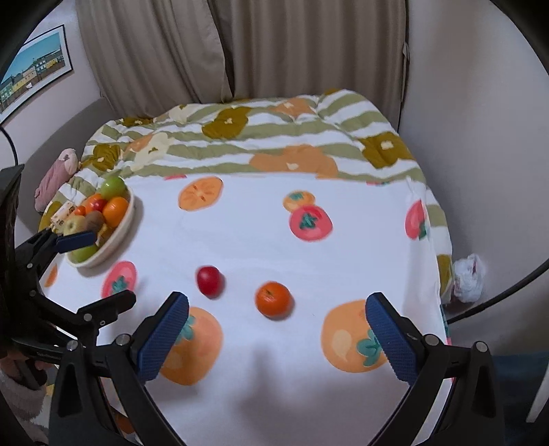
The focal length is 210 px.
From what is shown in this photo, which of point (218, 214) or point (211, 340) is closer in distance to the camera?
point (211, 340)

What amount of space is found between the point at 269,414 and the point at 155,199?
38.7cm

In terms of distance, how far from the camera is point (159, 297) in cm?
23.6

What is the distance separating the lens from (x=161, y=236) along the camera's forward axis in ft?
0.970

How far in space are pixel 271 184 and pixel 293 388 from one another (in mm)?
293

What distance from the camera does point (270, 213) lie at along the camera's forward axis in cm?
30.1

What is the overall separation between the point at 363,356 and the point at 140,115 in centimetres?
186.5

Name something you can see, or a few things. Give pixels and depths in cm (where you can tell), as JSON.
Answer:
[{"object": "mandarin", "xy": [273, 298], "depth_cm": 19.8}, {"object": "pink soft toy", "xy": [57, 174]}, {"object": "cream bowl", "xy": [120, 228], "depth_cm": 27.2}, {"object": "crumpled plastic bag", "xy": [468, 277]}, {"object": "red fruit", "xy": [208, 281], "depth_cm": 22.3}, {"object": "green-striped flowered quilt", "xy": [275, 143], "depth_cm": 71.9}]

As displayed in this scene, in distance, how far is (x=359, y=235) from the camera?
0.866 ft

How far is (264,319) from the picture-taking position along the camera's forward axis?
0.213m

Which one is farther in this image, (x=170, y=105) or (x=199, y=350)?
(x=170, y=105)

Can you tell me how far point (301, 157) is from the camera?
657mm

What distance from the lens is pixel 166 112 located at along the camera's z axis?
1.221 m

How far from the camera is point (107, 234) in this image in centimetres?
29.2

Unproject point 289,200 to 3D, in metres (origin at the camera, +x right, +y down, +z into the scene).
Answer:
(0.022, -0.051, 0.313)

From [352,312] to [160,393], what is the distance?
0.783ft

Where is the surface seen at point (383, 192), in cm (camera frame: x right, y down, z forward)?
(17.6, -6.8, 30.4)

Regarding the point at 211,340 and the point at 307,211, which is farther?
the point at 307,211
